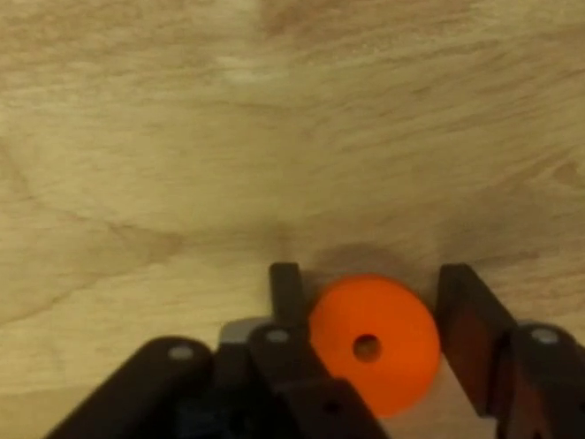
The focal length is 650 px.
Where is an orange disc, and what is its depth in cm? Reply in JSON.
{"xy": [373, 328], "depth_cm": 16.7}
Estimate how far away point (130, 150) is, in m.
0.177
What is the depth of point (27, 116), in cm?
17.8
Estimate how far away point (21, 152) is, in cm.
17.9
